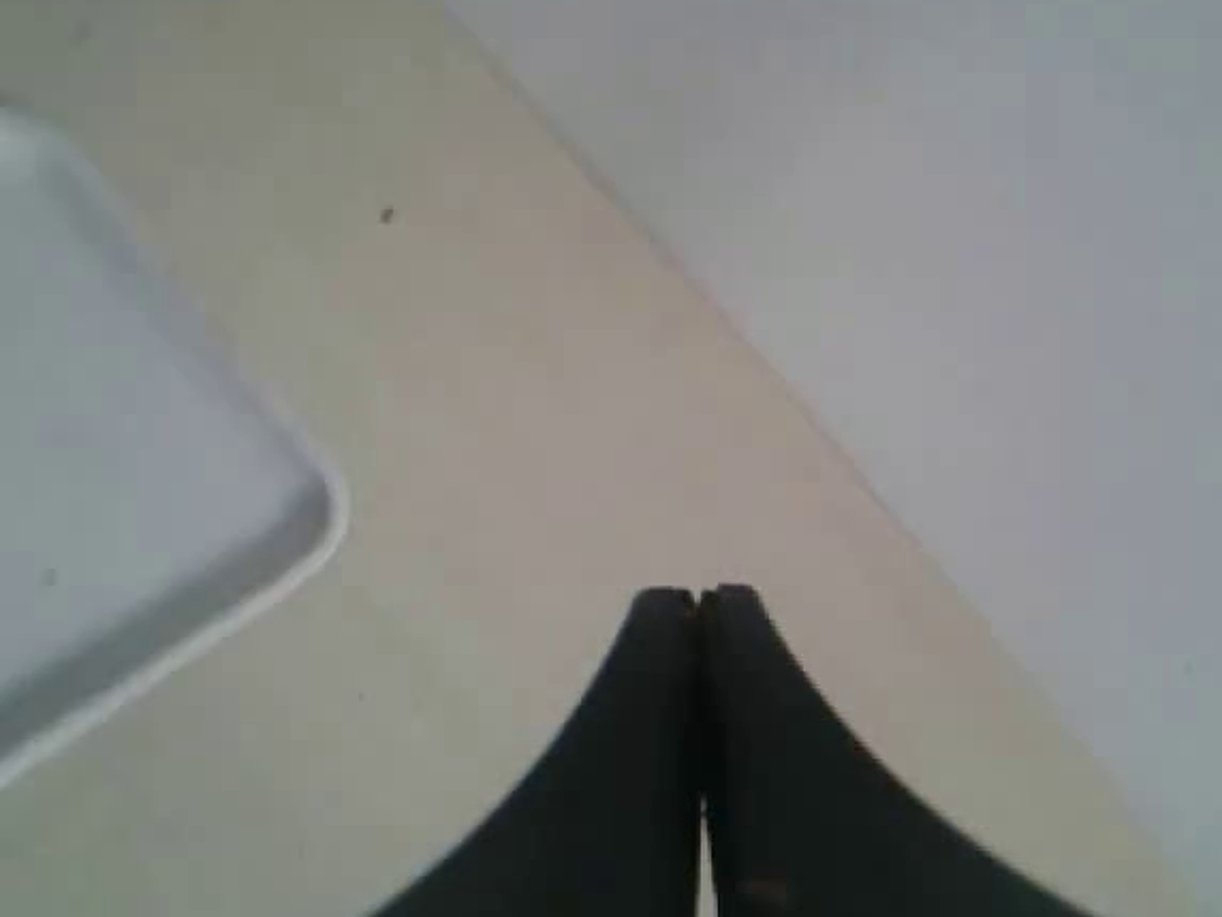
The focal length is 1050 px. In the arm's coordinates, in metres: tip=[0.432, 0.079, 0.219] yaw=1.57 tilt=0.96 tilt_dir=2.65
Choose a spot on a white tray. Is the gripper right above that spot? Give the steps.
White tray: pixel (167, 505)
Spot straight below the gripper: (194, 792)
Offset right in the picture ≈ -0.023 m
Offset up in the picture ≈ 0.081 m
Picture right, in the arm's axes = (cos(yaw), sin(yaw)) = (cos(1.57), sin(1.57)) = (0.001, 1.000)
Picture up, in the arm's axes = (-sin(yaw), cos(yaw)) = (-1.000, 0.001)
Move = offset right × picture right + offset up × picture up = -0.023 × (0.001, 1.000) + 0.081 × (-1.000, 0.001) = (-0.081, -0.023) m
New position = tip + move = (0.432, 0.079) + (-0.081, -0.023) = (0.351, 0.056) m
Length of the move = √((-0.081)² + (-0.023)²) = 0.084 m
Lined up (within 0.02 m)? 0.084 ≥ 0.02, so no
